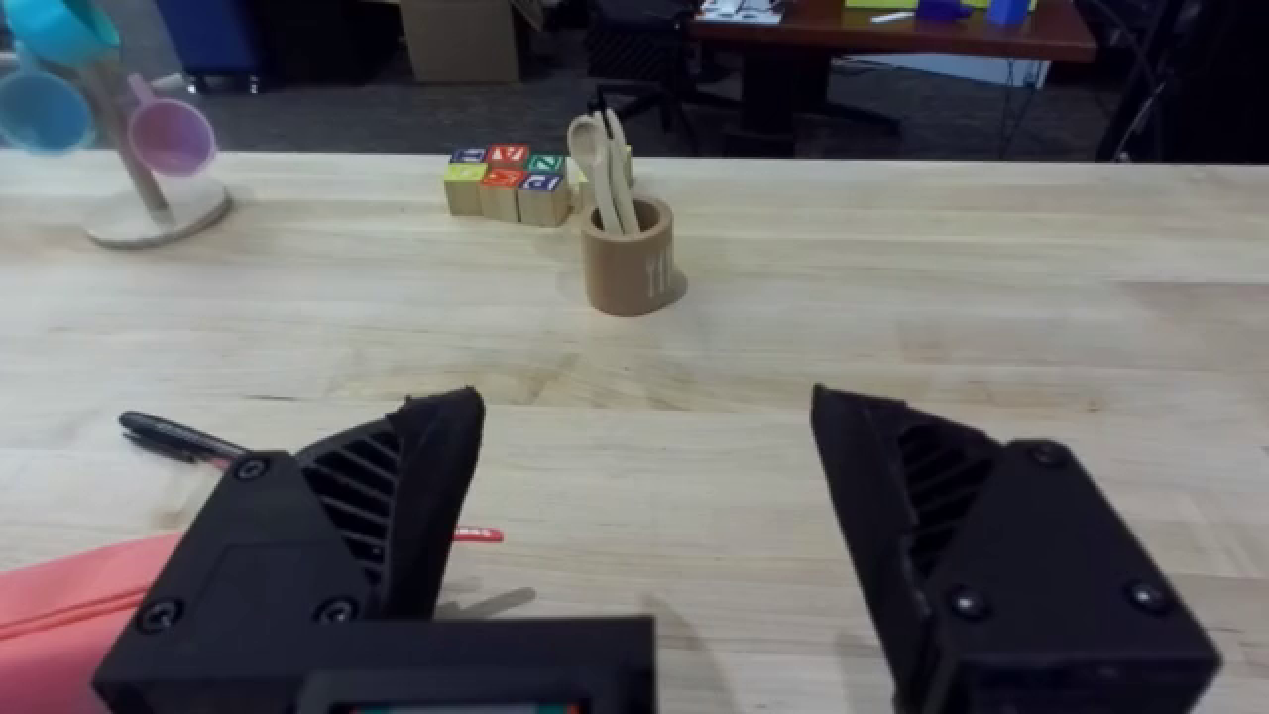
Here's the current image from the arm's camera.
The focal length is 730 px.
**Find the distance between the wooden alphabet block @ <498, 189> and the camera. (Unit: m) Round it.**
The wooden alphabet block @ <498, 189> has a depth from the camera of 0.55 metres.

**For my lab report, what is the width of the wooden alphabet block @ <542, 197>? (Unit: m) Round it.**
A gripper closing on the wooden alphabet block @ <542, 197> needs an opening of about 0.04 metres.

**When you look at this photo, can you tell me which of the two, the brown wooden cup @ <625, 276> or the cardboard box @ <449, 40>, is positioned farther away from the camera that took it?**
Comparing the cardboard box @ <449, 40> and the brown wooden cup @ <625, 276>, the more distant object is the cardboard box.

